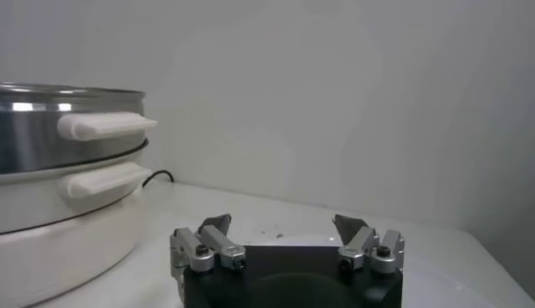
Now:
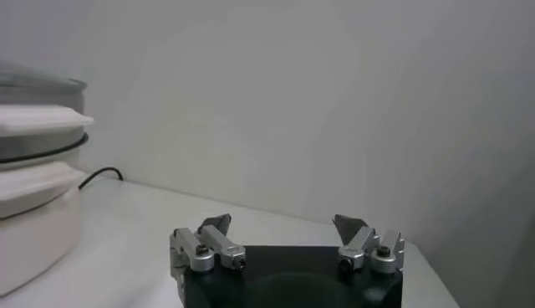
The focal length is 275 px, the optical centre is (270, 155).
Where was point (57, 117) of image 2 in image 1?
[128, 121]
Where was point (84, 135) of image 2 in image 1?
[145, 139]
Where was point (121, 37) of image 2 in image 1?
[167, 49]
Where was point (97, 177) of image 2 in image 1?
[152, 179]
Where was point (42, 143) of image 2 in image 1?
[116, 145]
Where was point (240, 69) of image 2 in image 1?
[278, 68]
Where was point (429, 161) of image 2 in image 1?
[481, 144]
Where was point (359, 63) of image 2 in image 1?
[398, 50]
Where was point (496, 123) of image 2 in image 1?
out of view
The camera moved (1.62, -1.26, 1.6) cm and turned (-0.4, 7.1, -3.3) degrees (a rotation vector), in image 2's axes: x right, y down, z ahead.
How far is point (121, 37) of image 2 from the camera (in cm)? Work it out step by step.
Same point in image 1: (167, 49)
Lens distortion: small
Without the rotation = (167, 49) rotated by (0.4, -7.1, 3.3) degrees = (133, 34)
Parallax in x = 133 − 121 = 12 px
Pixels from centre = 133 − 270 = -137 px
Depth = (focal length × move right − pixels from centre × move ahead) ÷ parallax = (275 × 1.62 − (-137) × 1.6) ÷ 12 = (445.5 − (-219.2)) ÷ 12 = 664.7 ÷ 12 = 55.4 cm
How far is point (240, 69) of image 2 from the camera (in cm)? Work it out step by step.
Same point in image 1: (278, 68)
Lens distortion: small
Without the rotation = (278, 68) rotated by (0.4, -7.1, 3.3) degrees = (249, 65)
Parallax in x = 249 − 240 = 9 px, too small to triangulate
Depth ≈ 52.5 cm
